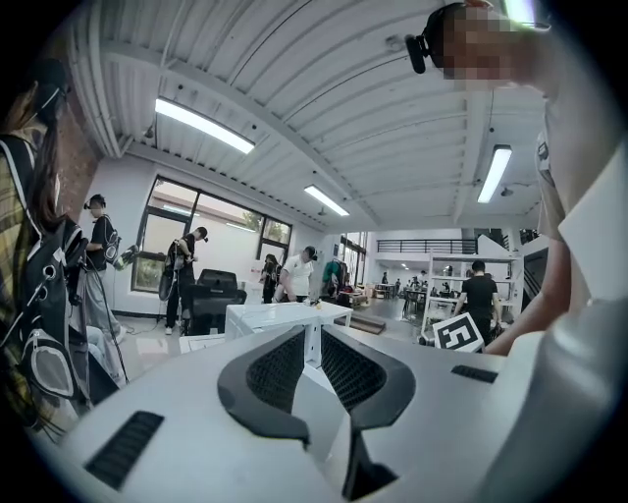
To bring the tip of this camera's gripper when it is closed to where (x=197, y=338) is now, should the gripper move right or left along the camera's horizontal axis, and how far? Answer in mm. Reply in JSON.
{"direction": "left", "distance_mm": 703}

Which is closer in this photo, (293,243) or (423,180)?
(423,180)

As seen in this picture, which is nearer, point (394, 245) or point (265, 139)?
point (265, 139)

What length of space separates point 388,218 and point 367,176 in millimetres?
1886

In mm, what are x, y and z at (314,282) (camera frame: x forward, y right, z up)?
(4374, 3, -864)

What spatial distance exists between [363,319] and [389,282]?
3.143 metres

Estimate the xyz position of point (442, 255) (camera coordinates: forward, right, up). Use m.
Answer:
(2.672, 2.808, -0.050)

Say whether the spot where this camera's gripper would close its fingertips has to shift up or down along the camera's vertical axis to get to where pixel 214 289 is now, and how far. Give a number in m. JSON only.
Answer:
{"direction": "down", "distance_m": 0.238}

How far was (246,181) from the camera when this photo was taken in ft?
9.249

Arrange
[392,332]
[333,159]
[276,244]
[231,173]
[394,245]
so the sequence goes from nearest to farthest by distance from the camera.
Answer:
1. [333,159]
2. [231,173]
3. [392,332]
4. [276,244]
5. [394,245]

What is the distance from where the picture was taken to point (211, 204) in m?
2.806

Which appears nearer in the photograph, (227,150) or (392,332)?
(227,150)

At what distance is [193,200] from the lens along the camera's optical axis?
8.192 ft

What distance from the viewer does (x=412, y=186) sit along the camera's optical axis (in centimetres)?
224.3

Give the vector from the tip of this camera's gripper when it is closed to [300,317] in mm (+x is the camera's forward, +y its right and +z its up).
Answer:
(558, -72, -251)

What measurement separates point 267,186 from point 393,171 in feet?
8.158

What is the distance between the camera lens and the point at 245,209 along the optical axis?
3.414 metres

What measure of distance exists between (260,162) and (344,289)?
14.555ft

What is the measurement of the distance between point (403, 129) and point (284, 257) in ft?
12.892

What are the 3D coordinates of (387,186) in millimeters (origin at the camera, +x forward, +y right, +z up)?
(2413, 1327, 1233)

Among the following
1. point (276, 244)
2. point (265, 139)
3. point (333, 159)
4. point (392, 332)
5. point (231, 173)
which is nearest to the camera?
point (265, 139)

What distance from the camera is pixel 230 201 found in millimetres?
3092

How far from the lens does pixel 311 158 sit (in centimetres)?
180.6

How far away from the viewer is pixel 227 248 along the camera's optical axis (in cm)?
315.2

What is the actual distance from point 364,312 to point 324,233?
2.923m

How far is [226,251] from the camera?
313.7cm

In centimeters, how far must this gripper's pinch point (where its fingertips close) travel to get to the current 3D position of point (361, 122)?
202.0
